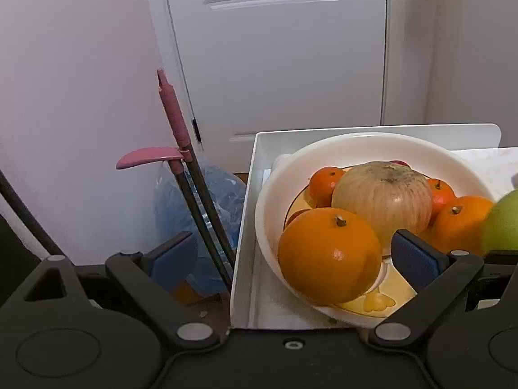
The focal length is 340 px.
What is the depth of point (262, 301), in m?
0.22
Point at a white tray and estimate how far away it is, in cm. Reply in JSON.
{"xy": [254, 207], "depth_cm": 26.5}
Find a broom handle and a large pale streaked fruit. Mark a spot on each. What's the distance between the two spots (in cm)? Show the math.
Broom handle: at (191, 203), depth ≈ 52.3 cm
Large pale streaked fruit: at (382, 200), depth ≈ 21.2 cm
Difference in the image plane ≈ 22.9 cm
Depth difference = 52.3 - 21.2 = 31.1 cm
Distance = √(difference in the image plane² + depth difference²) = √(22.9² + 31.1²) = 38.6 cm
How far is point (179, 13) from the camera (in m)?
1.04
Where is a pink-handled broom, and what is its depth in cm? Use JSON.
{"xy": [173, 117], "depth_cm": 41.6}
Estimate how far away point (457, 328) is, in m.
0.06
